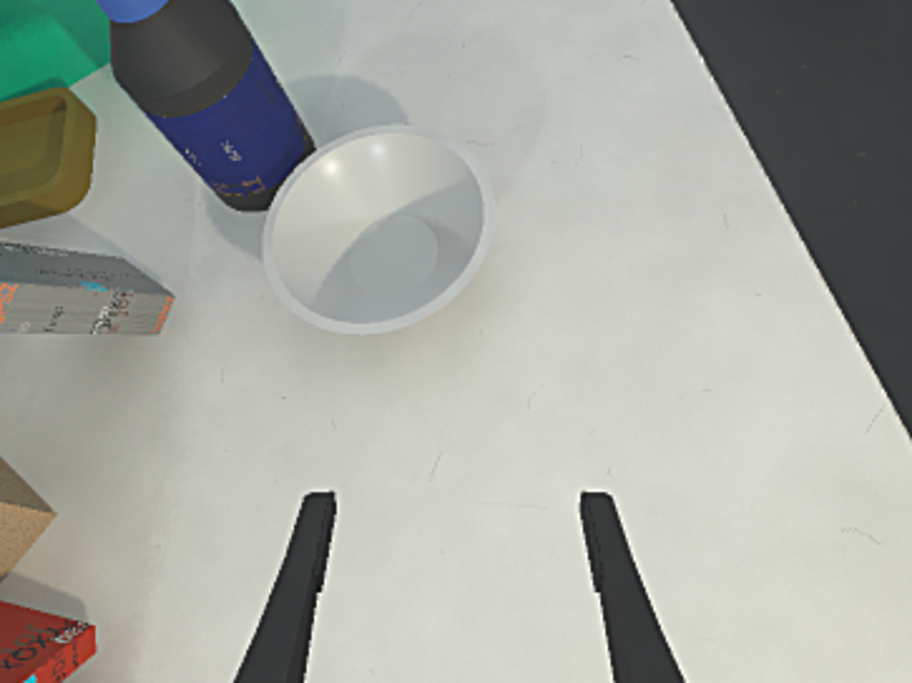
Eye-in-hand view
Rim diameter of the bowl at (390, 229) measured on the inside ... 9cm
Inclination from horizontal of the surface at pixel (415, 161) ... 50°
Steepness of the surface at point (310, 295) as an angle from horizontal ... 50°
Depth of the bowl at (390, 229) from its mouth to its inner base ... 3cm
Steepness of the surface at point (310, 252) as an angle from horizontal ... 47°
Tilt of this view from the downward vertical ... 24°
